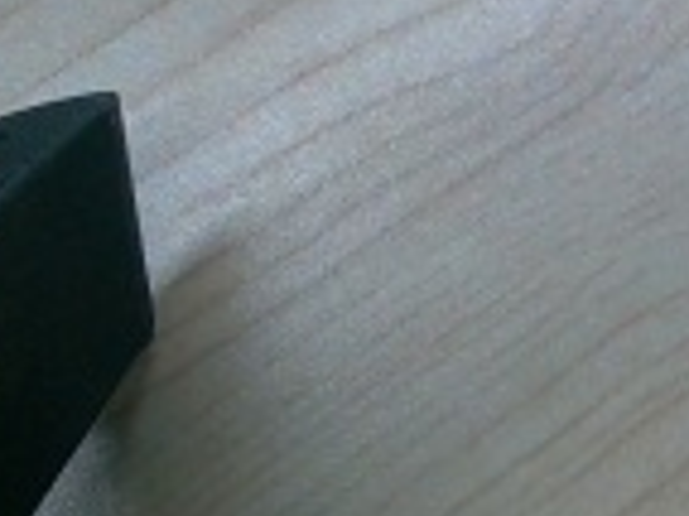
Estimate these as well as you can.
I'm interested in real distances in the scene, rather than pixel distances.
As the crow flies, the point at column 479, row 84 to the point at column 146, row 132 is thirty-four millimetres.
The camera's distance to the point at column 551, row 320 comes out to ninety-seven millimetres.
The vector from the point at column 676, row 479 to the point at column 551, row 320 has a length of eighteen millimetres.
